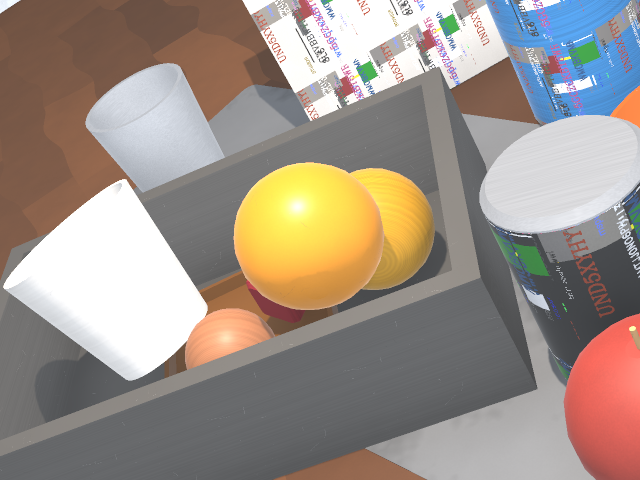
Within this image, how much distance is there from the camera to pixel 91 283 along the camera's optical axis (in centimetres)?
57.4

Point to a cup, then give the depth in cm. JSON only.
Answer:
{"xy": [111, 284], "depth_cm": 57.8}

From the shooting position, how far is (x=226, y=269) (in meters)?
0.729

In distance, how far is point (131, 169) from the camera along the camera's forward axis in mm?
729

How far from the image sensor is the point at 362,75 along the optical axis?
0.764 m

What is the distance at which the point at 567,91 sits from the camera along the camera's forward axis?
2.134 feet

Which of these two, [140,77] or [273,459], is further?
[140,77]

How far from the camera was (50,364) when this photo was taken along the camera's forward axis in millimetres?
701

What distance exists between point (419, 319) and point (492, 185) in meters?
0.072

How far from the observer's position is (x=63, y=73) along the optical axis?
1174 mm

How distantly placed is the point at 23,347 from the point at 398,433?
25.3 cm

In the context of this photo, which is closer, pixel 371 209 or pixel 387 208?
pixel 371 209

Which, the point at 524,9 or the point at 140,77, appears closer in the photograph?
the point at 524,9

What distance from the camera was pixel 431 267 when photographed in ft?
2.096

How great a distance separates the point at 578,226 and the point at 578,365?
0.180 ft

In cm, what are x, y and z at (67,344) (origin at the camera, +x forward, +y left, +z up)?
(73.0, 16.3, -6.8)

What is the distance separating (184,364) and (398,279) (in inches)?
5.68

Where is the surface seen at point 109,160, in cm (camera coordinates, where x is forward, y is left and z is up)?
(95.7, 17.9, 6.7)
